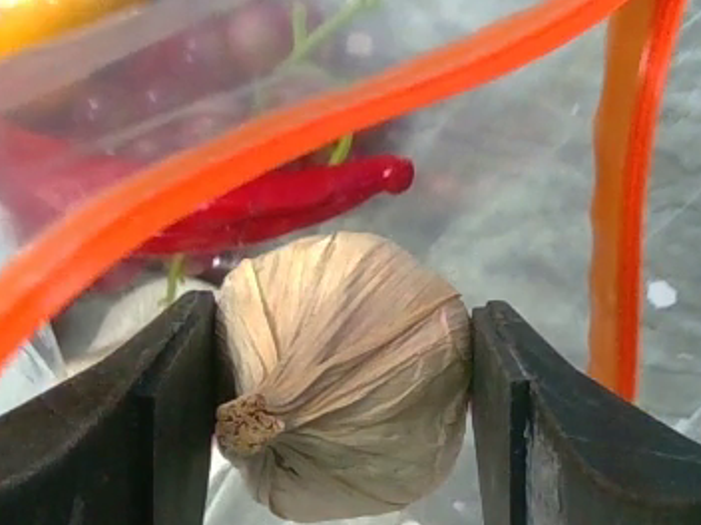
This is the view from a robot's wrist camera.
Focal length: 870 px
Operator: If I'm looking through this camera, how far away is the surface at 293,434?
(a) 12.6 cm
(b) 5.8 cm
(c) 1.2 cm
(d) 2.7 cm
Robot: (a)
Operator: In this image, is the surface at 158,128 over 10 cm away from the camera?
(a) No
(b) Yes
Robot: (b)
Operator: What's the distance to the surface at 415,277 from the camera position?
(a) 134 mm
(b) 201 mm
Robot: (a)
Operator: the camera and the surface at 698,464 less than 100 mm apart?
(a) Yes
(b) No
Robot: (a)
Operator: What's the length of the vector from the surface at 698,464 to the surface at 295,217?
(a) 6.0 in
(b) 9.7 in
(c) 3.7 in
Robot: (a)
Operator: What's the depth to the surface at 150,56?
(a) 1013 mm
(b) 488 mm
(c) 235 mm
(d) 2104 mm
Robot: (c)
